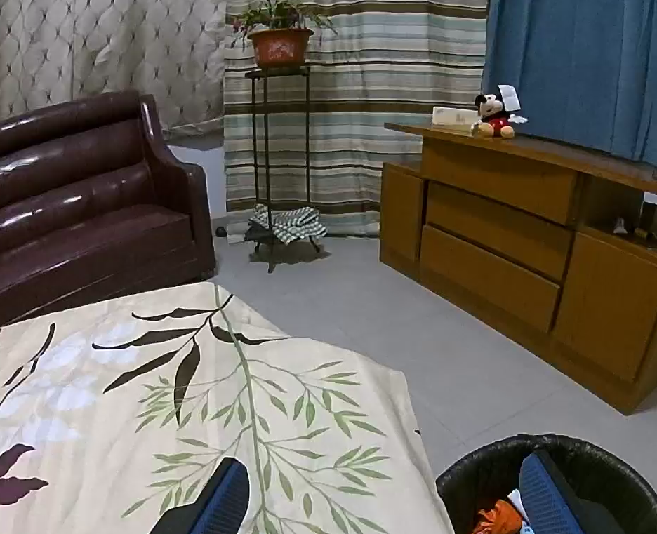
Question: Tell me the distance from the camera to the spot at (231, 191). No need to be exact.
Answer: 2.4 m

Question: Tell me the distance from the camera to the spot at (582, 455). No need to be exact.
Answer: 0.4 m

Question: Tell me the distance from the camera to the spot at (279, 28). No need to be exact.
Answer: 1.8 m

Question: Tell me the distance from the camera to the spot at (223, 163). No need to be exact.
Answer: 2.4 m

